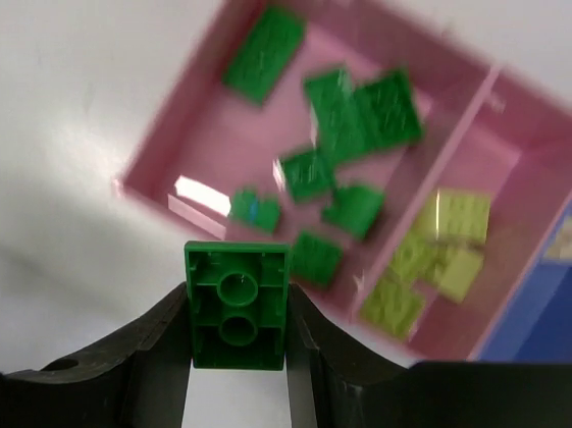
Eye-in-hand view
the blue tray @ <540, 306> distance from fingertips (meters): 0.250
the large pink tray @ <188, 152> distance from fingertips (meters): 0.165
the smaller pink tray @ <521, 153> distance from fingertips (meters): 0.250
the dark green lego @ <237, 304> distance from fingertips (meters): 0.024
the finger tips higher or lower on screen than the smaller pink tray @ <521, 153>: lower
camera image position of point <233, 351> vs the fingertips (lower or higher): lower
